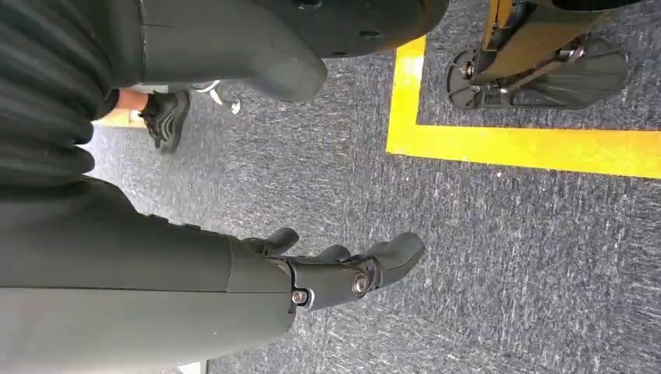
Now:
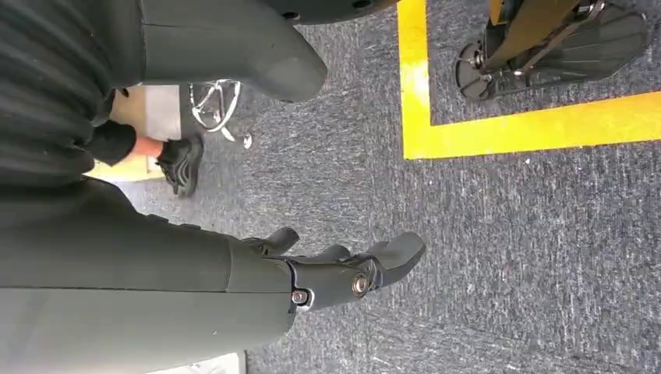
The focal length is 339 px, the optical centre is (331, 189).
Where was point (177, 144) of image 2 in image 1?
[163, 97]
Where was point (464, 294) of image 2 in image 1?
[421, 287]
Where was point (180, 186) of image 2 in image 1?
[162, 141]
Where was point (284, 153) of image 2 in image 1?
[270, 126]
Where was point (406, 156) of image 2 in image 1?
[388, 149]
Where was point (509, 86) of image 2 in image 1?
[495, 99]
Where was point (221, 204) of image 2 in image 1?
[202, 165]
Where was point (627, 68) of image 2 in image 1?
[602, 104]
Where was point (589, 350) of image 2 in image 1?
[520, 350]
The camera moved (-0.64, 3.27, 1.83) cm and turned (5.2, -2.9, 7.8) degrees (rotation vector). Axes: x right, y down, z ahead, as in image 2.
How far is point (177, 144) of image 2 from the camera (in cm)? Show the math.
In image 1: (163, 97)
Lens distortion: small
Corrected for the turn = (163, 97) rotated by (-5.2, 2.9, -7.8) degrees = (178, 152)
Shift in y = 152 − 144 = 8 px, too small to triangulate
Estimated depth ≈ 139.5 cm
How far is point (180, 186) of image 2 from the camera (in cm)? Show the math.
In image 1: (162, 141)
Lens distortion: small
Corrected for the turn = (162, 141) rotated by (-5.2, 2.9, -7.8) degrees = (181, 194)
Shift in y = 194 − 186 = 8 px, too small to triangulate
Estimated depth ≈ 144.5 cm
